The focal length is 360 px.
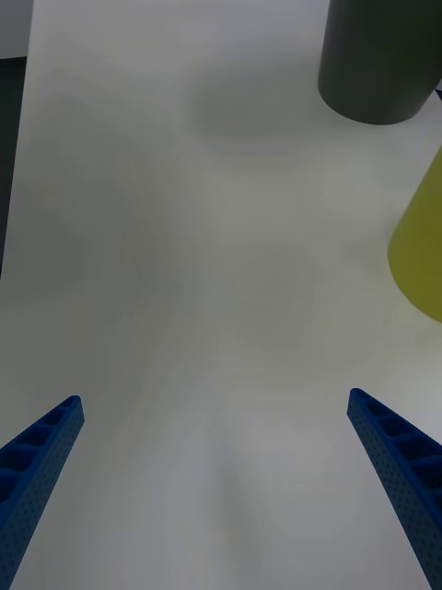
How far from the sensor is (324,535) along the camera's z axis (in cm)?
29.4

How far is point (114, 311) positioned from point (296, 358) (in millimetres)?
186

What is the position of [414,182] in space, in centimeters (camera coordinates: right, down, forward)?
(25.6, -14.9, 46.5)

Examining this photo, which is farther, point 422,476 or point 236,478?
point 236,478

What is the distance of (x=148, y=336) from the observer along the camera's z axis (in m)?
0.35

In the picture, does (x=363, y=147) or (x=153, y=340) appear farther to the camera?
(x=363, y=147)

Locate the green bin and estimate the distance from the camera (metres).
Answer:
(423,249), 0.344 metres

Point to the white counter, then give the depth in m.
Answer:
[185, 277], 0.387 m

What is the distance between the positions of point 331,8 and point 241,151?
0.20 meters

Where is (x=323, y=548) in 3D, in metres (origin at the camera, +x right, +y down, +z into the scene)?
(0.087, 0.204, 0.291)

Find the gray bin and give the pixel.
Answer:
[377,64]

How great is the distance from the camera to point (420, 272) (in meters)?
0.36

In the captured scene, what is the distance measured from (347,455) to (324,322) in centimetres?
12.8

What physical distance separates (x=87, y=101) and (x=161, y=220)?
23.0cm

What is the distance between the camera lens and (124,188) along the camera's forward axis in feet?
1.42

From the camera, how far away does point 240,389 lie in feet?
1.11

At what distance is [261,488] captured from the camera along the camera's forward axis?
30.5cm

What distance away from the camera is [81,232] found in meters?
0.40

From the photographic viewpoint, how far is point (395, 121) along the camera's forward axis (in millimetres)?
505

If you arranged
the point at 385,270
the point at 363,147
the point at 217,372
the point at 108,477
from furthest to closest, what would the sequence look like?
the point at 363,147
the point at 385,270
the point at 217,372
the point at 108,477
